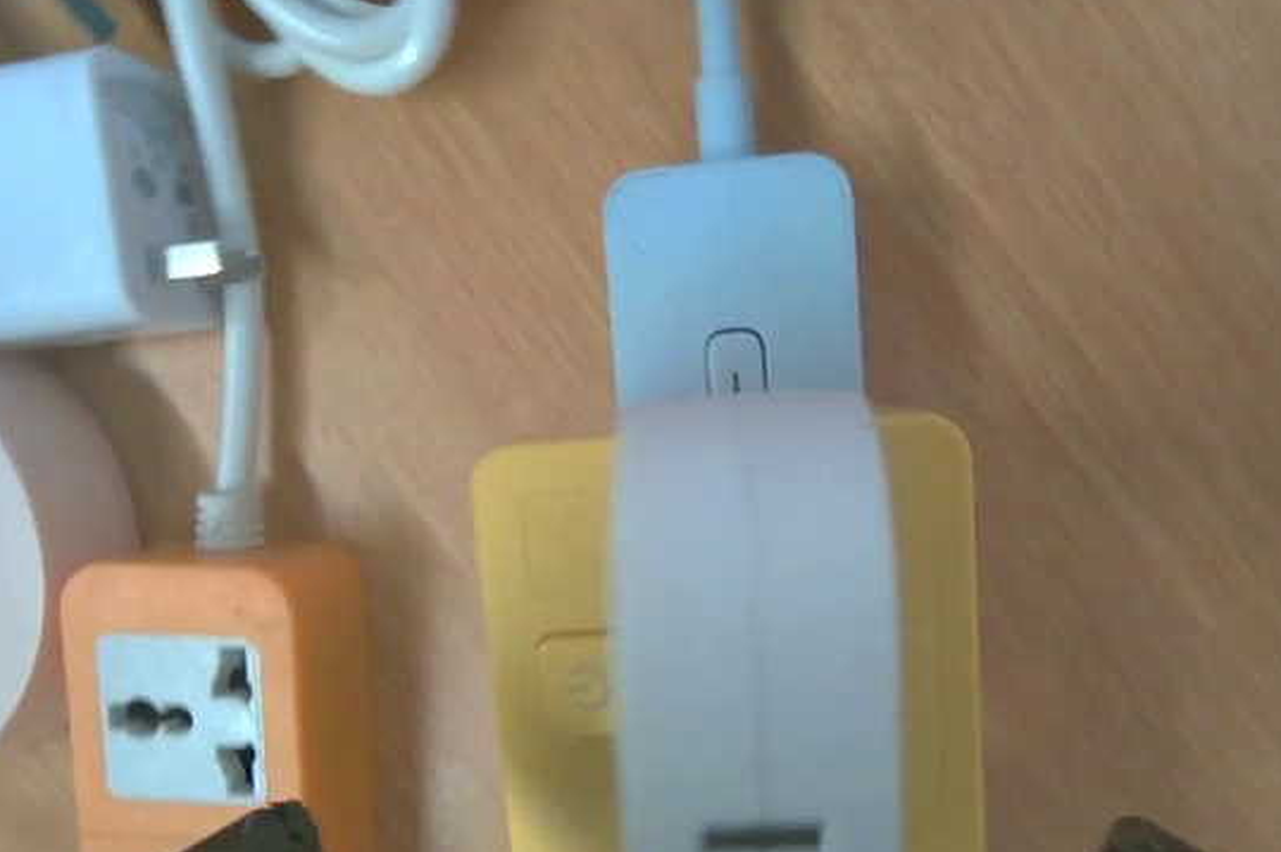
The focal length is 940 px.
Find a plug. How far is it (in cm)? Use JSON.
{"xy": [70, 172], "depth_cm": 16.8}
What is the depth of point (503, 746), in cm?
11.6
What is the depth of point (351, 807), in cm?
20.1
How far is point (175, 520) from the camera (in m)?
0.208
